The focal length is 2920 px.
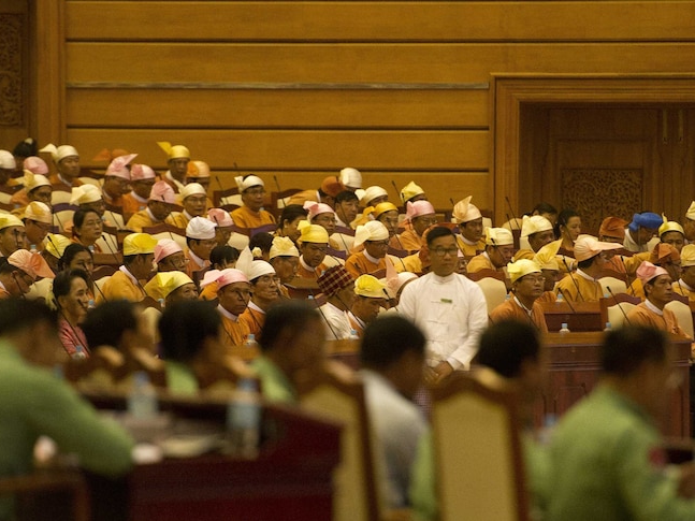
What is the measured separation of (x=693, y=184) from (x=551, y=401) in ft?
47.3

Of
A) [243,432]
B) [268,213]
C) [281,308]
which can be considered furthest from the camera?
[268,213]

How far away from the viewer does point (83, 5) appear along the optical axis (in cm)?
2808

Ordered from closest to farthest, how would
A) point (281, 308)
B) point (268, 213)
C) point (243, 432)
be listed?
point (243, 432) → point (281, 308) → point (268, 213)

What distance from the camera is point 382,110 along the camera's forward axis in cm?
2819

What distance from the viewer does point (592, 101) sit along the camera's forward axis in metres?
28.0

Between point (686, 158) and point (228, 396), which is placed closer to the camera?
point (228, 396)

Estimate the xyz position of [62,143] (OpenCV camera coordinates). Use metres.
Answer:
(-2.75, -1.13, 28.16)

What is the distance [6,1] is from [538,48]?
20.0ft

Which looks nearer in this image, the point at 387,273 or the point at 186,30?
the point at 387,273

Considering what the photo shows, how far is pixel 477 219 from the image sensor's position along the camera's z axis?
24052mm

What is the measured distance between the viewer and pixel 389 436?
786 centimetres

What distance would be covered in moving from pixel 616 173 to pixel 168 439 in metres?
22.8

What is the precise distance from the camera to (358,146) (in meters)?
28.3

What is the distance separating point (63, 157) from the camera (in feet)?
85.1

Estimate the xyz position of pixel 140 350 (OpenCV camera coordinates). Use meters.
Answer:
(-0.64, 0.28, 8.97)

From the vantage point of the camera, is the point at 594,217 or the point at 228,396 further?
the point at 594,217

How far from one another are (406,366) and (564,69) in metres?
20.0

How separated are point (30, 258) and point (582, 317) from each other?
3579 mm

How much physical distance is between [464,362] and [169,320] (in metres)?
6.86

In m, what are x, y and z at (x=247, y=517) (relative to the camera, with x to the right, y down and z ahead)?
(-0.24, 0.61, 6.97)

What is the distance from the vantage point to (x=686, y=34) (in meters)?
27.7

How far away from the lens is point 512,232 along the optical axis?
25147 millimetres
